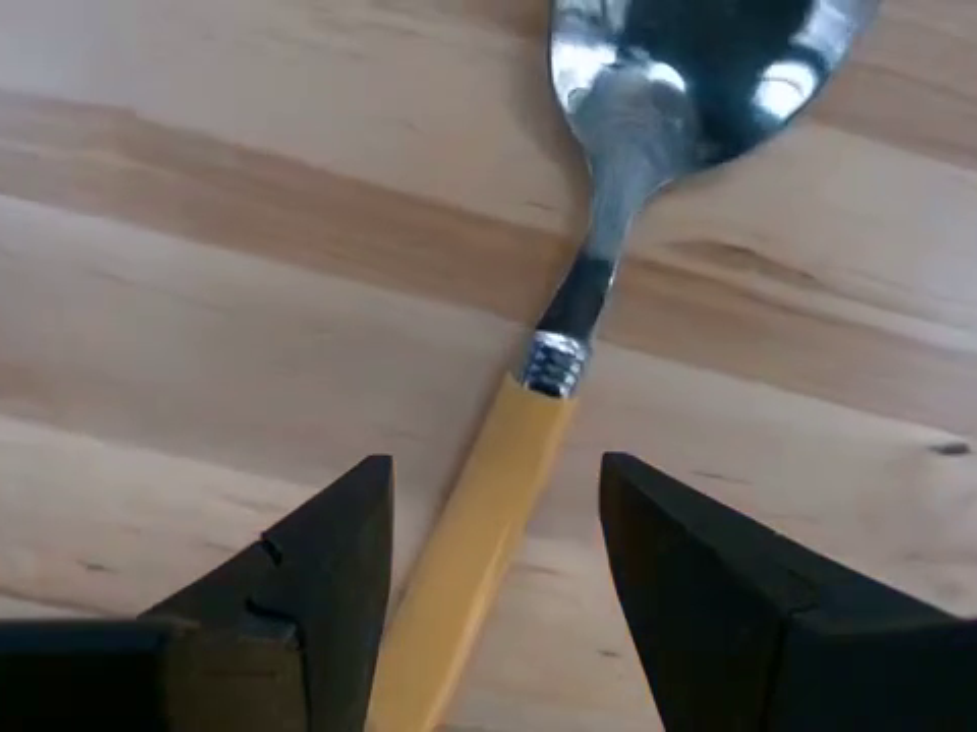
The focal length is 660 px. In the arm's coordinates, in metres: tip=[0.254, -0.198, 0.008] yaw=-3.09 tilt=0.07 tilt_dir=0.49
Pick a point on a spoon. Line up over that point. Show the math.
Spoon: pixel (684, 74)
Spot straight below the gripper: (504, 437)
Gap right in the image ~ 0.024 m
Gap up in the image ~ 0.062 m
Image right, in the arm's axes = (cos(yaw), sin(yaw)) = (cos(-3.09), sin(-3.09)) = (-0.999, -0.052)
Image up, in the arm's axes = (-sin(yaw), cos(yaw)) = (0.052, -0.999)
Move = gap right * image right + gap up * image up = 0.024 * (-0.999, -0.052) + 0.062 * (0.052, -0.999) = (-0.021, -0.063) m
New position = tip + move = (0.254, -0.198) + (-0.021, -0.063) = (0.233, -0.261) m
Length of the move = sqrt((-0.021)**2 + (-0.063)**2) = 0.066 m
Lined up already (within 0.02 m)? 0.066 >= 0.02, so no
